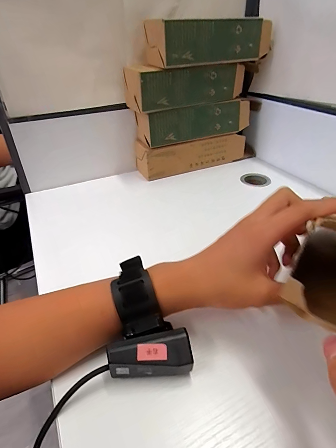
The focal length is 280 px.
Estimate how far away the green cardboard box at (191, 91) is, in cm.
52.4
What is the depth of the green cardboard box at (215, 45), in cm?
49.4
